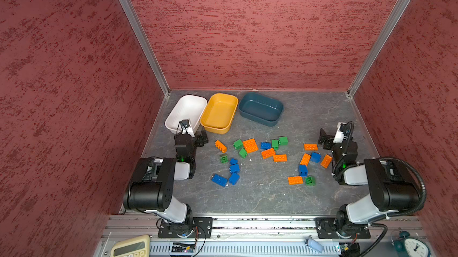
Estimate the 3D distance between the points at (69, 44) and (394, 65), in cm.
127.3
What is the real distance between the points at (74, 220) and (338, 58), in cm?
132.0
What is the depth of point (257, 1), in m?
0.838
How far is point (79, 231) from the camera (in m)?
0.644
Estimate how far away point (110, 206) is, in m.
0.791
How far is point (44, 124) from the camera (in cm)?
52.9
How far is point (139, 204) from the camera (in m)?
0.449
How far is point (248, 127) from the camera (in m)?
1.069
